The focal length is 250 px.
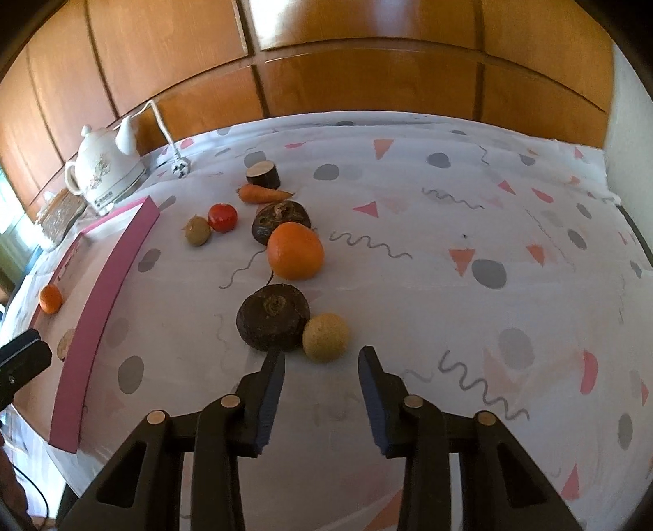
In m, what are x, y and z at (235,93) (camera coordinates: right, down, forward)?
(-0.167, -0.328, 0.376)

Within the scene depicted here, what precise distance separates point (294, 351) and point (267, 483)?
0.261ft

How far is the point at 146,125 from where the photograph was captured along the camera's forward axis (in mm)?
406

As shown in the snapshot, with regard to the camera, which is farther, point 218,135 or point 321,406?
point 218,135

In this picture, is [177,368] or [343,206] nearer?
[177,368]

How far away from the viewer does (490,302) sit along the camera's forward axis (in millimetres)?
149

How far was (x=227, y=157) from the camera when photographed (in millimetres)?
368

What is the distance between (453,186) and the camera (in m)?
0.246

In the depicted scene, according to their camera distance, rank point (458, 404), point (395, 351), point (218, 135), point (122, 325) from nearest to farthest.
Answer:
point (458, 404) < point (395, 351) < point (122, 325) < point (218, 135)

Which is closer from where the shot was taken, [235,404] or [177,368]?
[235,404]

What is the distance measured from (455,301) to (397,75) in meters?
0.391

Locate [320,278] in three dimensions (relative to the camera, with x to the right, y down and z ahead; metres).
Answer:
(-0.004, 0.009, 0.179)

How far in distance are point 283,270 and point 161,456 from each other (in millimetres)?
134

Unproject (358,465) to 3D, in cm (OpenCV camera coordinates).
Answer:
(1.6, 9.7, 9.4)

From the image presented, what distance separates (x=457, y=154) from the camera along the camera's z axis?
0.874 ft

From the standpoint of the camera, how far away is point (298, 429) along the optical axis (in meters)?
0.110

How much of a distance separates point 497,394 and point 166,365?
21.2cm

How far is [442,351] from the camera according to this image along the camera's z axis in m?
0.132

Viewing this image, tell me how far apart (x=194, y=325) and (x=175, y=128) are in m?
0.493

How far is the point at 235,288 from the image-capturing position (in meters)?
0.180

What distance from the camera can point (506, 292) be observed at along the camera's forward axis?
0.152 metres

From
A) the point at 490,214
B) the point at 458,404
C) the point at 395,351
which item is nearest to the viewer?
the point at 458,404

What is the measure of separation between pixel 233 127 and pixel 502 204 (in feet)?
1.446
